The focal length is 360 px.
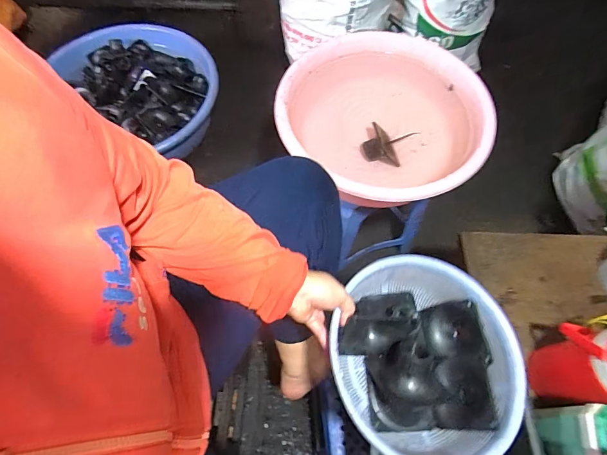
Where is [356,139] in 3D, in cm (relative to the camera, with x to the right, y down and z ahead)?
(11.9, -19.8, 80.4)

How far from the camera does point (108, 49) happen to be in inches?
51.06

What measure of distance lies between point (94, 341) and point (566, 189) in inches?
54.39

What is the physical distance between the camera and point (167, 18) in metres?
1.774

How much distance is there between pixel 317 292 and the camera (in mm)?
441

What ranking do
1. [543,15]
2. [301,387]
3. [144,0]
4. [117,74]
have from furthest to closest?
[144,0], [543,15], [117,74], [301,387]

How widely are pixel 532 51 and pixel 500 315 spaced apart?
1.481 metres

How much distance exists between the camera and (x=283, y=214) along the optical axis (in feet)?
1.682

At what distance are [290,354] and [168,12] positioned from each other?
1811mm

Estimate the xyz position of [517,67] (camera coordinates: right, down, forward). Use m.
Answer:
(0.921, -0.691, 1.548)

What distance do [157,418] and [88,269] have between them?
0.111m

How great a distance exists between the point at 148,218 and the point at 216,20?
5.711 feet

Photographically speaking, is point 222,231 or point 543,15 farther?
point 543,15

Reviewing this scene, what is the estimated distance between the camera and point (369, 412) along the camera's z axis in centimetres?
49.1

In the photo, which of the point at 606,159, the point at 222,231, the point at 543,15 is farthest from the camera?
the point at 543,15

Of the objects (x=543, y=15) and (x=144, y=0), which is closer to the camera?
(x=543, y=15)

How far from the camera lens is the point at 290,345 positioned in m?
0.629

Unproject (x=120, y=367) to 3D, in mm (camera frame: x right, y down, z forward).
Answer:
(-104, 80, 205)

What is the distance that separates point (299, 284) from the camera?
0.422 metres

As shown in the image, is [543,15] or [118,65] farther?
[543,15]

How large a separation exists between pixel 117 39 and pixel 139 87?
0.280 metres

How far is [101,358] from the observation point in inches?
7.57

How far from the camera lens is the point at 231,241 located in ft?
1.267
